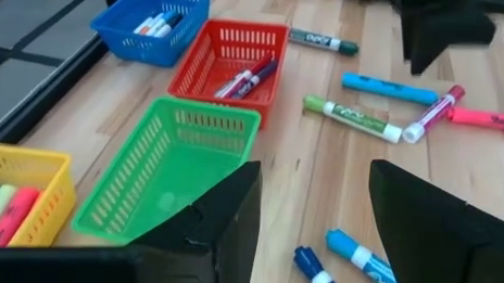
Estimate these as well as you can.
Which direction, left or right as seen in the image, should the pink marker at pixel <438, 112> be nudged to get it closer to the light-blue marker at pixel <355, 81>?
left

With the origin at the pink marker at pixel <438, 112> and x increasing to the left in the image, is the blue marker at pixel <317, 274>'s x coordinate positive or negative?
positive

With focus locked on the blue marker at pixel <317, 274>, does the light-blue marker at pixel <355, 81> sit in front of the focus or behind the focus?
behind the focus

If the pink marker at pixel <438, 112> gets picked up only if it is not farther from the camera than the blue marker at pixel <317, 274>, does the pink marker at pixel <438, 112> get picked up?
no

